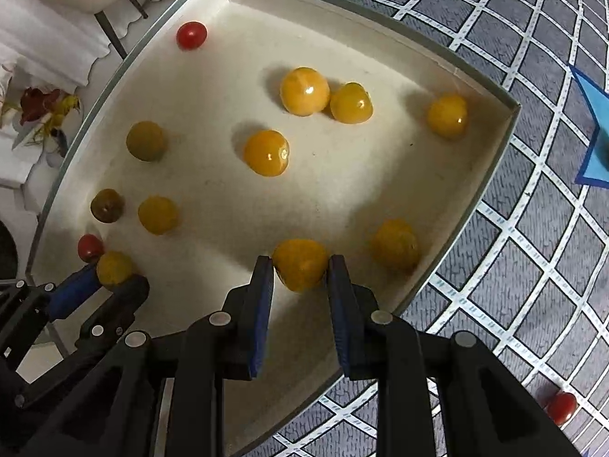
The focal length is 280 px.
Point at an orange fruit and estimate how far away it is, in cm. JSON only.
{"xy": [299, 264], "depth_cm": 11.3}
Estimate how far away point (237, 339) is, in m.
0.069
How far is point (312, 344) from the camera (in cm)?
12.3
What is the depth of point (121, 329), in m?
0.112
